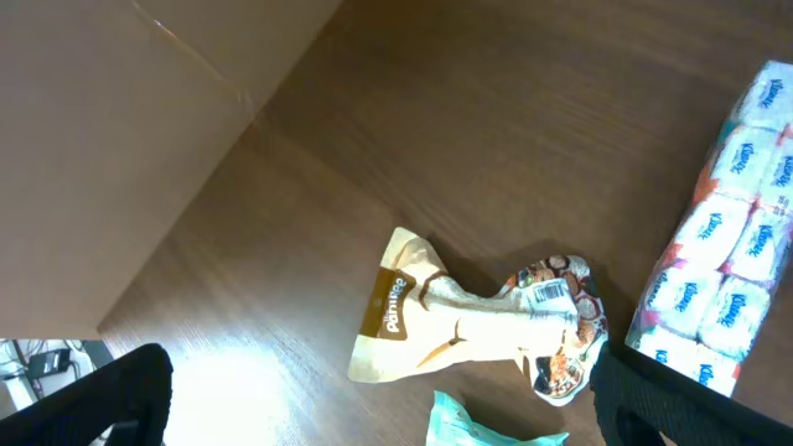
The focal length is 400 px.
(1) Rotate the picture 90 degrees anticlockwise: which edge, top or bottom, is the tissue pack located at x=726, y=259 now closer to? Format: JSON
Solution: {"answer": "top"}
(2) Rejecting the object shown higher in the frame, which of the wipes located at x=477, y=426 or the tissue pack located at x=726, y=259 would be chosen? Format: JSON
Solution: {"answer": "the wipes"}
(3) Reading the image from its top edge downward, does the tissue pack located at x=726, y=259 come before the wipes located at x=477, y=426? Format: JSON
Solution: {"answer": "yes"}
(4) Which direction would be a mistaken instruction for sliding from the tissue pack located at x=726, y=259 over to the wipes located at x=477, y=426 in this image, right or left? Format: JSON
Solution: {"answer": "right"}
